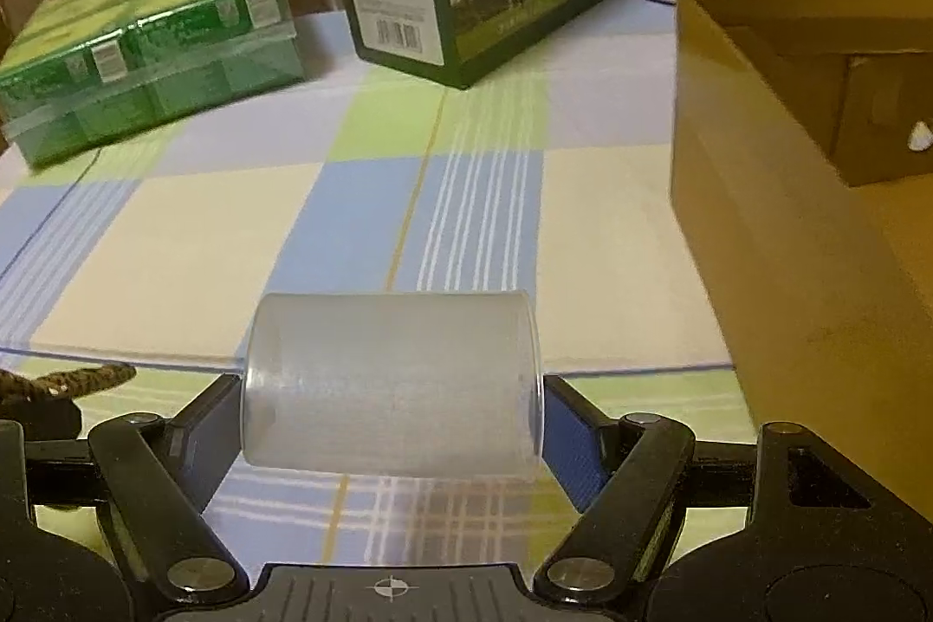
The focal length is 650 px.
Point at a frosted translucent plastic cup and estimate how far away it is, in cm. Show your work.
Pixel: (392, 383)
Endpoints: (243, 387), (540, 385)
Size in pixels = √((540 - 243)² + (387 - 385)²) = 297 px
Physical size ≈ 6.3 cm
Depth = focal length · physical size / size in pixels = 650 · 6.3 / 297 = 13.8 cm
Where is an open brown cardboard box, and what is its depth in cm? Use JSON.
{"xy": [817, 223], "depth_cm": 15.9}
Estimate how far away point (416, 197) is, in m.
0.390
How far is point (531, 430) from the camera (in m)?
0.127
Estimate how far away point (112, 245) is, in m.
0.413
